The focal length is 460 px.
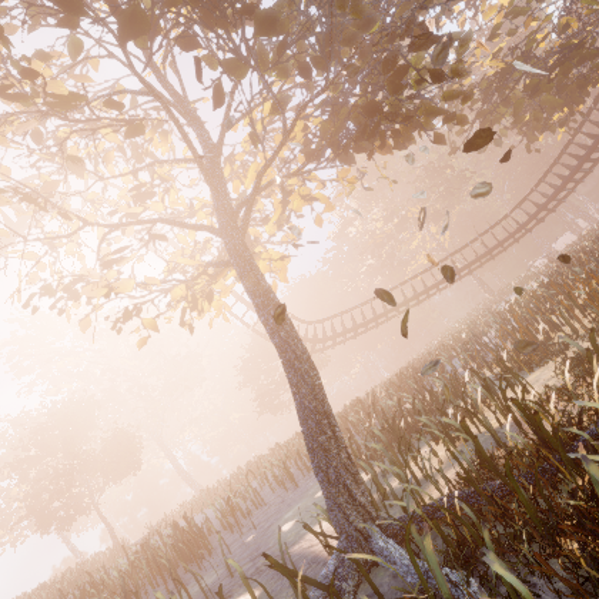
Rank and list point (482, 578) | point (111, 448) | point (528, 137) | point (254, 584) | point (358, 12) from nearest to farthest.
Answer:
1. point (482, 578)
2. point (358, 12)
3. point (254, 584)
4. point (528, 137)
5. point (111, 448)

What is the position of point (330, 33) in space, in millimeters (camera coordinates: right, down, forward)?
(452, -3993, 6757)

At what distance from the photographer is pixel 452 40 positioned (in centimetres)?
761

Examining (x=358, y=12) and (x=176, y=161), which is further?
(x=176, y=161)

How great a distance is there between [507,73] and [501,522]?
1947 centimetres

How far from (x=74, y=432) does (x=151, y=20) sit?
34.3 m

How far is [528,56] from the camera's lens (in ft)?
62.5

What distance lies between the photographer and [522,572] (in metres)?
4.17

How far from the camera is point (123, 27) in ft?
17.7

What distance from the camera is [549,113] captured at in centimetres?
2080

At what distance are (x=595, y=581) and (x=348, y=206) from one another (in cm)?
5192

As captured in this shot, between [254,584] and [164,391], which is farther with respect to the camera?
[164,391]

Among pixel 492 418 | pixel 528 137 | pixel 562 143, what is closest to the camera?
pixel 492 418

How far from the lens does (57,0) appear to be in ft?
15.9

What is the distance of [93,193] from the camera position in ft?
36.1

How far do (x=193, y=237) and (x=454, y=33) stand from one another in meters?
7.11

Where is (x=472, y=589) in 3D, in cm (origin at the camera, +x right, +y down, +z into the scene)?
(146, 244, 393)

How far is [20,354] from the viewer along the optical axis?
150ft

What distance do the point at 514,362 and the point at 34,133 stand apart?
44.3 ft

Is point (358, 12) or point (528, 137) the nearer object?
point (358, 12)

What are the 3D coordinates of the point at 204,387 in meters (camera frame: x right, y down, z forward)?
(-12.58, 11.49, 60.27)

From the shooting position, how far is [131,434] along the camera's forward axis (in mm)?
35010

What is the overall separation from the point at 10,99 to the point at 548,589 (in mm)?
7915
